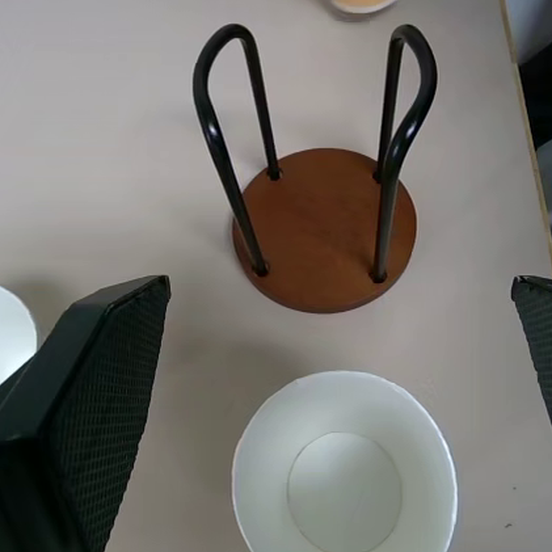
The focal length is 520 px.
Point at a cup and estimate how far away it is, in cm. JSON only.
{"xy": [345, 481], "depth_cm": 23.6}
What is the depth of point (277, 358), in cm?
27.4
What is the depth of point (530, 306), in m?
0.098
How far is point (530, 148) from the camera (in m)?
0.315
